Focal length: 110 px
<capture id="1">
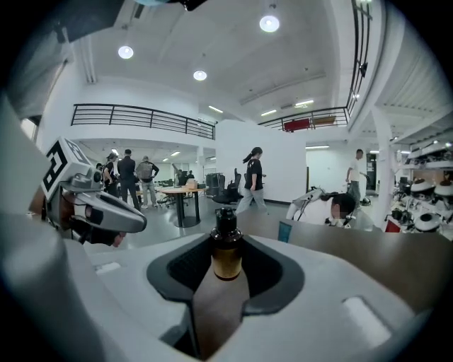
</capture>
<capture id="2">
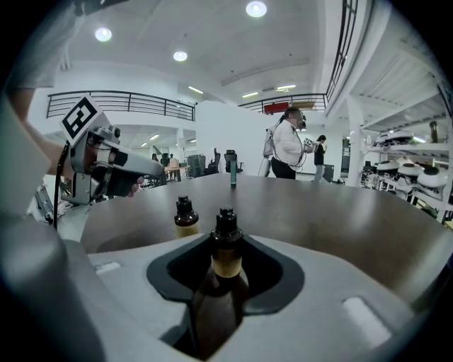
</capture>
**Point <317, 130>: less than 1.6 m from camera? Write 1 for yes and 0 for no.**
0

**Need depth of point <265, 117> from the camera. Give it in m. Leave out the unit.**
3.09

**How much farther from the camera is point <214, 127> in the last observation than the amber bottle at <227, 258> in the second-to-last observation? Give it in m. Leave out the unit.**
3.94

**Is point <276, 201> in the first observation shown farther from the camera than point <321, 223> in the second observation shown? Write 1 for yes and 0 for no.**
1

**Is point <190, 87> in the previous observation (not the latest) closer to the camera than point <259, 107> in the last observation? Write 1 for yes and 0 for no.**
1

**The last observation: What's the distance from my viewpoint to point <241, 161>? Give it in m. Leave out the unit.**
3.82

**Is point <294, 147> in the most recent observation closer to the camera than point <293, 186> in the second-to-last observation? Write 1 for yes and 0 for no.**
1

